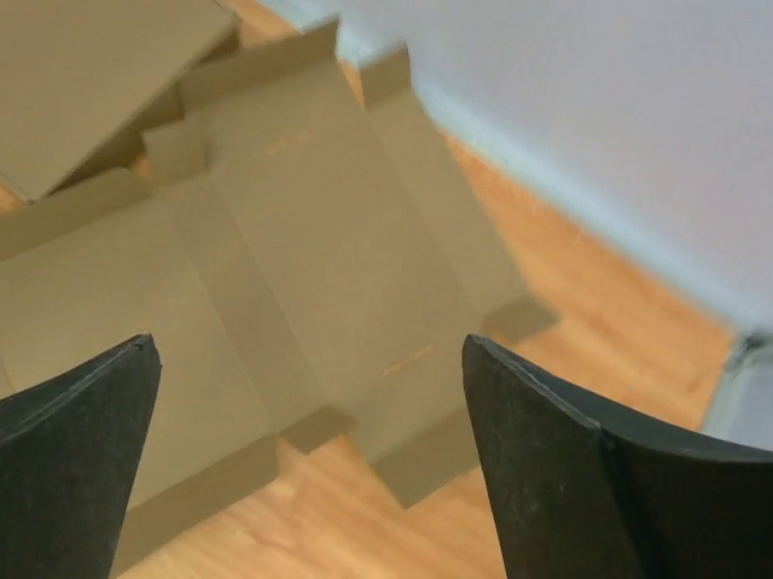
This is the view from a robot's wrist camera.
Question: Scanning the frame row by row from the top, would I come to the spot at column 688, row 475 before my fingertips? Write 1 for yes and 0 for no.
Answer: 0.

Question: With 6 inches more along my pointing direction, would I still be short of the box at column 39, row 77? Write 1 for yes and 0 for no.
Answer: 1

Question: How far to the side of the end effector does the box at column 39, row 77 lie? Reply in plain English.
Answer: The side offset from the fingertips to the box at column 39, row 77 works out to 23.0 centimetres left.

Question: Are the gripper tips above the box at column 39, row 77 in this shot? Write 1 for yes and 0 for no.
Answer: 0.

